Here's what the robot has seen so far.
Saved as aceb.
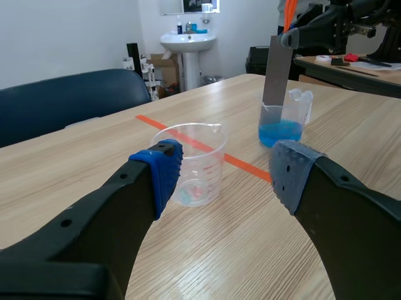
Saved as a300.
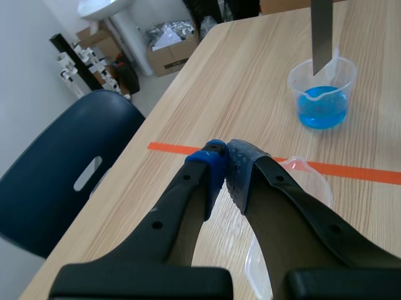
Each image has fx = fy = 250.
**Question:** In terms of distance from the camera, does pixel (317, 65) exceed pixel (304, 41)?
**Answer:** Nope.

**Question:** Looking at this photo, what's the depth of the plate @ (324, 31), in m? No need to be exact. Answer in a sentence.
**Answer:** In camera coordinates, the plate @ (324, 31) has a depth of 0.30 m.

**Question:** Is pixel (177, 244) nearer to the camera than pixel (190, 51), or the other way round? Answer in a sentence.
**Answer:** Checking pixel (190, 51) against pixel (177, 244), the one with less depth is pixel (177, 244).

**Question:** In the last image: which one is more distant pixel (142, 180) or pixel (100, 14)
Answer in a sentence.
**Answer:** Between pixel (142, 180) and pixel (100, 14), the one lying at greater depth is pixel (100, 14).

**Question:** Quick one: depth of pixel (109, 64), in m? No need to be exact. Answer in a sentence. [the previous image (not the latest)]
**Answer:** The depth of pixel (109, 64) is 2.23 m.

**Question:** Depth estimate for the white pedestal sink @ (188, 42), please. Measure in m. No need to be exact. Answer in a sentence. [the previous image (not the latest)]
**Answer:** The picture puts the white pedestal sink @ (188, 42) at a depth of 2.33 m.

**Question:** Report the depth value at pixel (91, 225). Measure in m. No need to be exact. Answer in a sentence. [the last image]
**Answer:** The picture puts pixel (91, 225) at a depth of 0.45 m.

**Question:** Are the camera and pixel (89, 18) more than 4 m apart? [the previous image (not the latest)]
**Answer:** Nope.

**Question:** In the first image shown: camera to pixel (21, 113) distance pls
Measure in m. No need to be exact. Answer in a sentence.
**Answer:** The camera's distance to pixel (21, 113) comes out to 0.62 m.

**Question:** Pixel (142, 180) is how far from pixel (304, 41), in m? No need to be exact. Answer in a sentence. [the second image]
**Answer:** The vector from pixel (304, 41) to pixel (142, 180) has a length of 0.50 m.

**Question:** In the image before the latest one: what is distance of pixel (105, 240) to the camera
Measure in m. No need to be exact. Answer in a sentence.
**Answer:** From where the picture was taken, pixel (105, 240) is about 0.08 m away.

